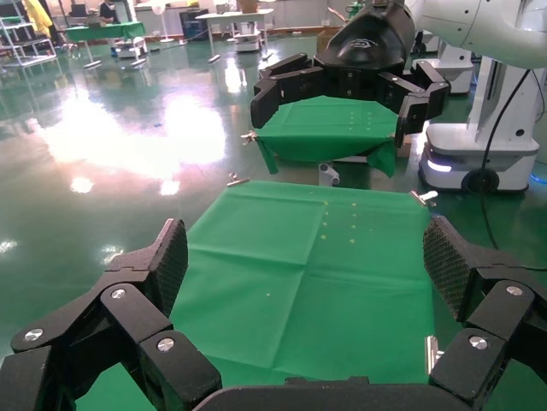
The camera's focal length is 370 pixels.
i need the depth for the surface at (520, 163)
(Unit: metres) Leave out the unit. 2.29
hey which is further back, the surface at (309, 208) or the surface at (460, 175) surface at (460, 175)
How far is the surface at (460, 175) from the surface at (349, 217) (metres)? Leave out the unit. 1.71
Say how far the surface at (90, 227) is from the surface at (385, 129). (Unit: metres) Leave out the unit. 1.96
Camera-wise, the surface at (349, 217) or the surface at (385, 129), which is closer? surface at (349, 217)
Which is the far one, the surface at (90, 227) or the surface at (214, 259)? surface at (90, 227)
